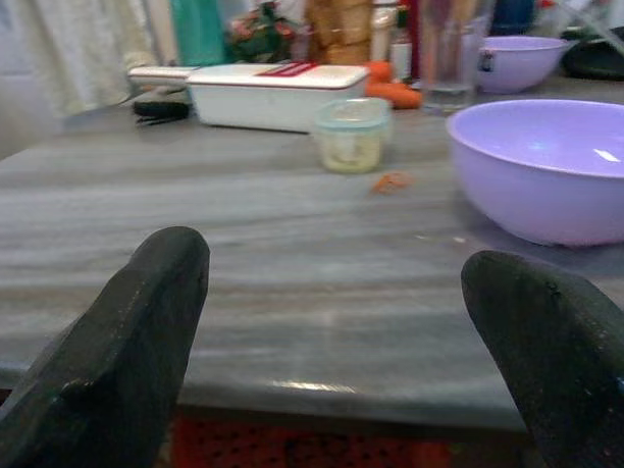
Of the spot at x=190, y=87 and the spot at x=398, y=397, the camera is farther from the spot at x=190, y=87.
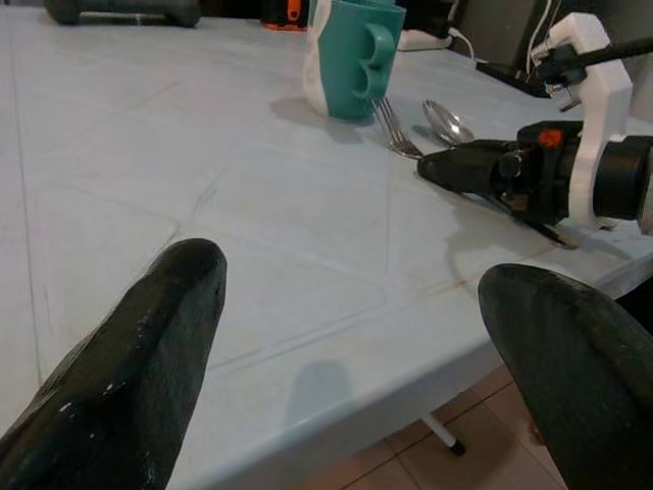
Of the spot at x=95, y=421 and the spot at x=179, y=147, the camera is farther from the spot at x=179, y=147.
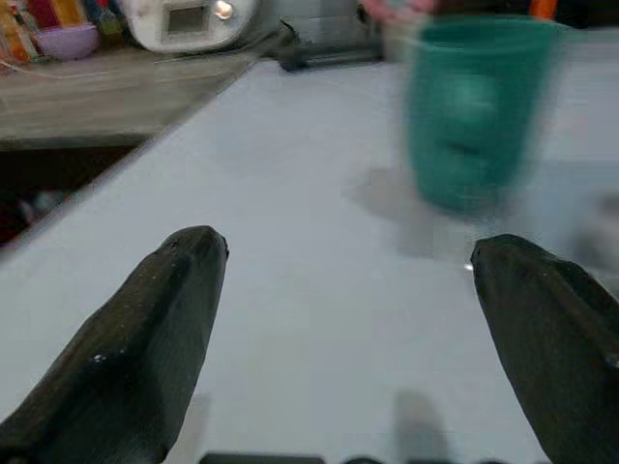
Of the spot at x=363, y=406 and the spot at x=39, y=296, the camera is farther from the spot at x=39, y=296.
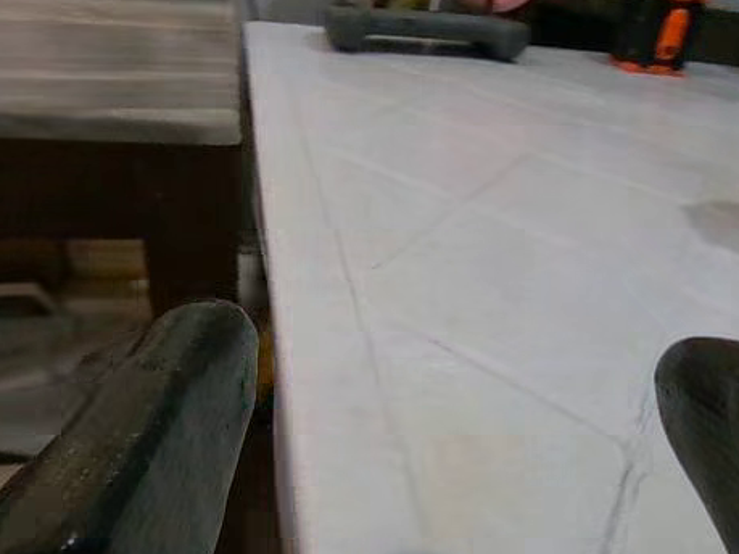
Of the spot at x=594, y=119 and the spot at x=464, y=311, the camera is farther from the spot at x=594, y=119.
